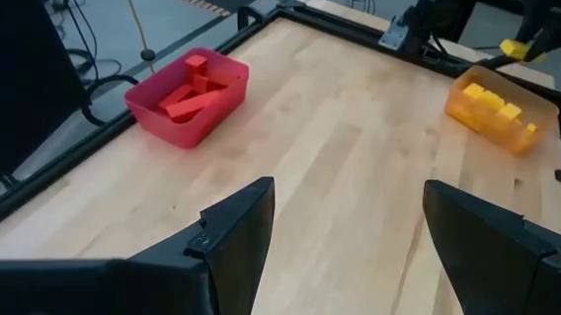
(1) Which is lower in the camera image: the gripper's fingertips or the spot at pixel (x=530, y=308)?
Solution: the spot at pixel (x=530, y=308)
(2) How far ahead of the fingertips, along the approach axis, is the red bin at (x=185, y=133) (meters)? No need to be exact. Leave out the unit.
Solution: 0.37
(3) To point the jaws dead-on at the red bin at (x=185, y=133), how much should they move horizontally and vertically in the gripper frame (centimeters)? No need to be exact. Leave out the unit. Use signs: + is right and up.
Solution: -22, -10
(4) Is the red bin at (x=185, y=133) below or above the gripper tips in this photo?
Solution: above
